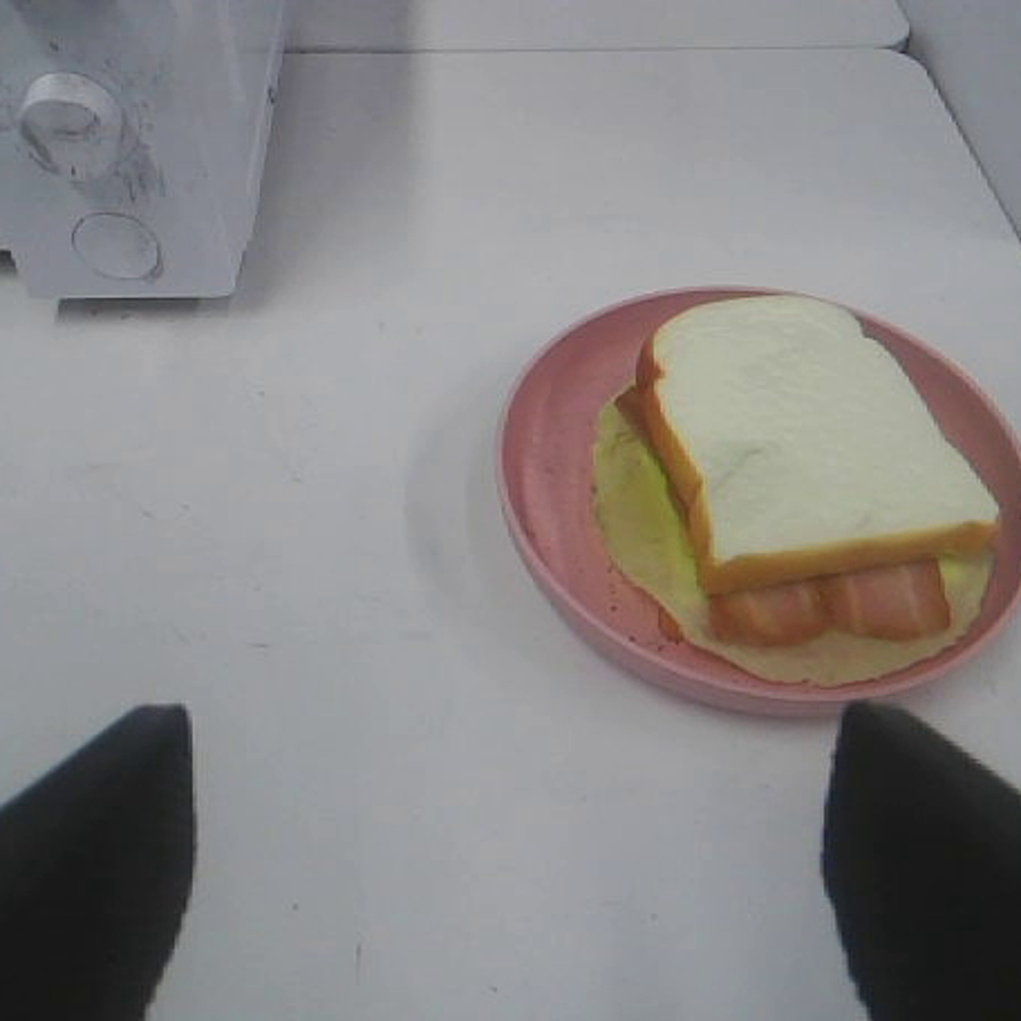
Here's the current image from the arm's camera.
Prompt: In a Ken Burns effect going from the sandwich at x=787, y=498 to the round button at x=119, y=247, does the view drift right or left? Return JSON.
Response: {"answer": "left"}

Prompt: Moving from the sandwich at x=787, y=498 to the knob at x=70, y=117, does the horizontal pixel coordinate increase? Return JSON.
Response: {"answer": "no"}

